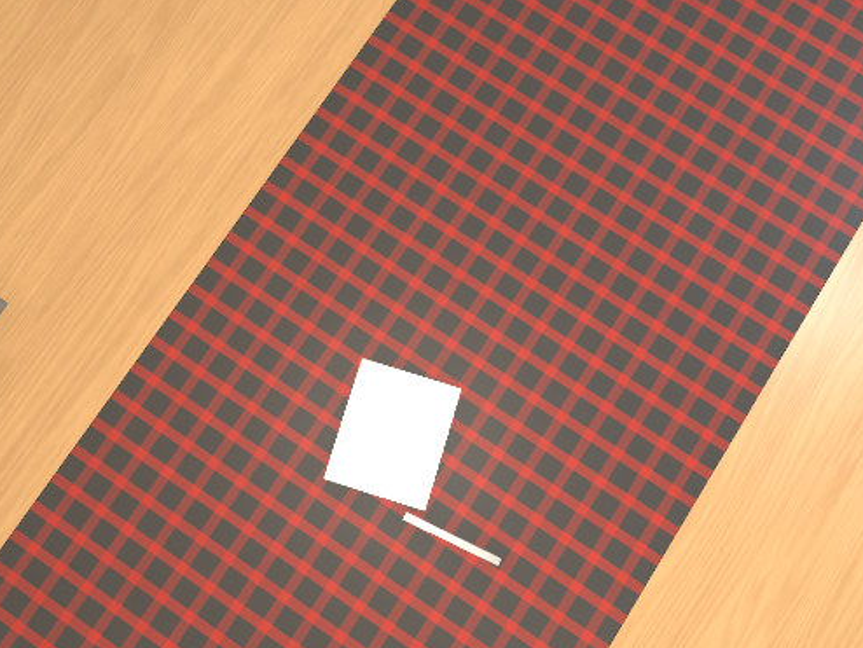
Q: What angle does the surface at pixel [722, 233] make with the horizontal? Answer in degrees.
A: 0
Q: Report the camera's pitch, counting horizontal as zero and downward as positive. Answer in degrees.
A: 81
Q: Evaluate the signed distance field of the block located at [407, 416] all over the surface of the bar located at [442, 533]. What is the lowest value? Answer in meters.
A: 0.01
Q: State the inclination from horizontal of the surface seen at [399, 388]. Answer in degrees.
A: 0
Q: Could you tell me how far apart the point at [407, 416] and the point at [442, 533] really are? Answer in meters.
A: 0.14
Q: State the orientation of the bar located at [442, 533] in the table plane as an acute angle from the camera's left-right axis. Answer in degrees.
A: 25
